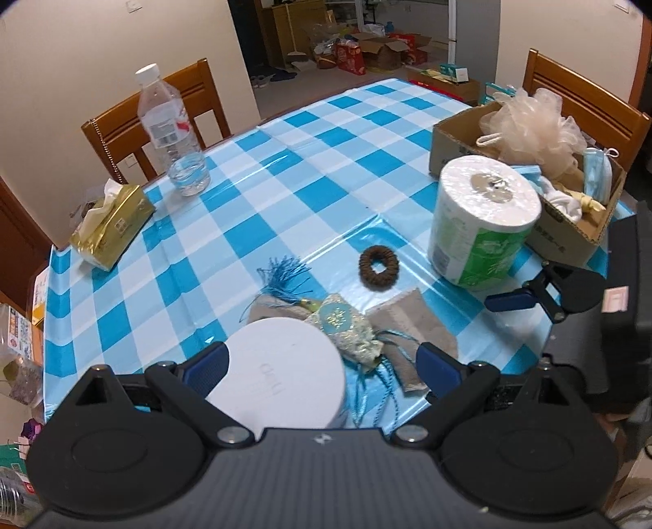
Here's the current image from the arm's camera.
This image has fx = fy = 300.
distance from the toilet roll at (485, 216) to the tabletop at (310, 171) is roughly 28.8 cm
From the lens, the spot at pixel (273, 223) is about 38.3 cm away.
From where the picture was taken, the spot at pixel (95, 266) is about 39.3 cm away.
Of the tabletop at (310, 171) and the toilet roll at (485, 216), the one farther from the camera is the tabletop.
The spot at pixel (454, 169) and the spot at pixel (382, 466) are 27.2 cm apart.
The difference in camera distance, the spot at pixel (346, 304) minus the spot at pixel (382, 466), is 22.9 cm.
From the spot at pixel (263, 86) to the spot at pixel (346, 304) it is 329.2 cm.
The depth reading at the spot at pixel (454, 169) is 25.6 cm.
